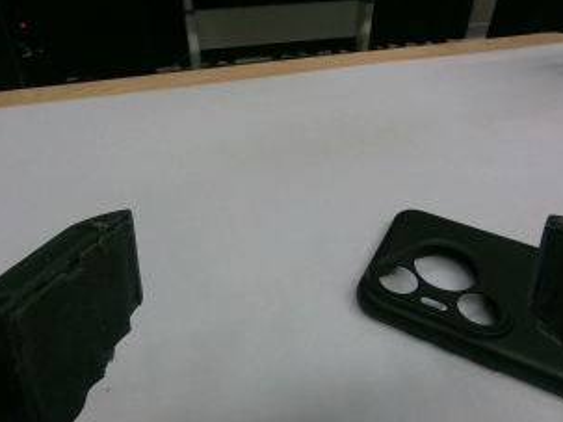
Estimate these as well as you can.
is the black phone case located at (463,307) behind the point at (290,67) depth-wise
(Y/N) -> N
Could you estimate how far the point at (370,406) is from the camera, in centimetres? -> around 14.9 centimetres
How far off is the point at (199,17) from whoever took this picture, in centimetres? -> around 158.4 centimetres
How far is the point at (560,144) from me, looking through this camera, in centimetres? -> around 30.4 centimetres
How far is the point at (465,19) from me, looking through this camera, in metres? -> around 2.344 metres
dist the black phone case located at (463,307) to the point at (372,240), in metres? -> around 0.061 metres
